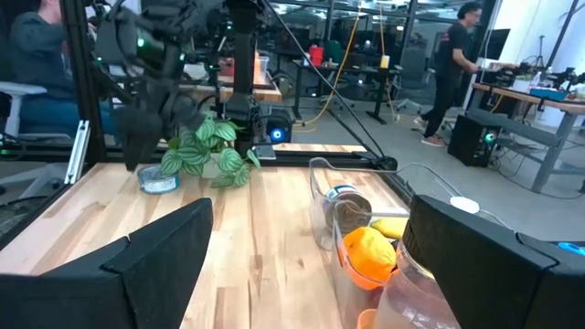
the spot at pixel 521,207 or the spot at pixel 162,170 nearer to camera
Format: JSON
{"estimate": "spot at pixel 162,170"}
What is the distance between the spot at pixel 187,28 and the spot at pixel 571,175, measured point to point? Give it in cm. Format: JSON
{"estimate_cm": 413}
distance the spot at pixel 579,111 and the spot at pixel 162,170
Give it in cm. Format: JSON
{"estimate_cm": 292}
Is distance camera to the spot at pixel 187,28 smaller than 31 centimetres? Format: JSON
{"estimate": false}
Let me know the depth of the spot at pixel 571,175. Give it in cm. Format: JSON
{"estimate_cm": 312}
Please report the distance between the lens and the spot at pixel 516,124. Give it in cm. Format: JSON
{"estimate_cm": 286}
